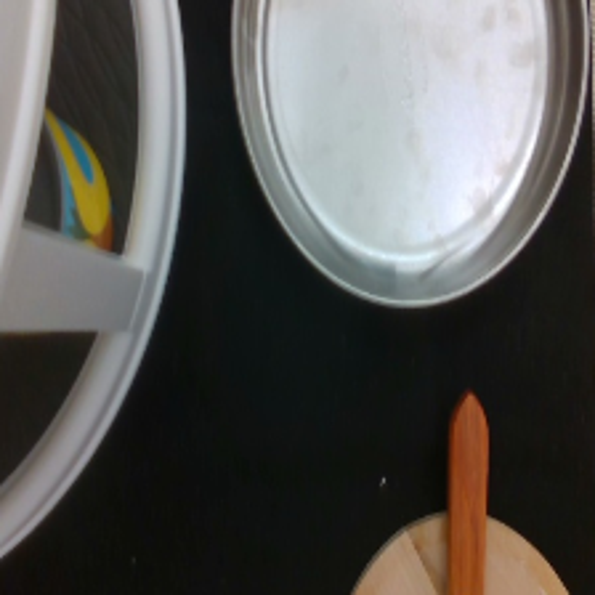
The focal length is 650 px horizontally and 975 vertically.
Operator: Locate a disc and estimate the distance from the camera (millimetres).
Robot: (418, 564), 311 millimeters
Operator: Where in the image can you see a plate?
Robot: (407, 139)
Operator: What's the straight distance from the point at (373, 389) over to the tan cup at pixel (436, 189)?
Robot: No tan cup in view.
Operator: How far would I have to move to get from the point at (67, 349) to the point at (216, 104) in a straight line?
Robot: ~103 millimeters.
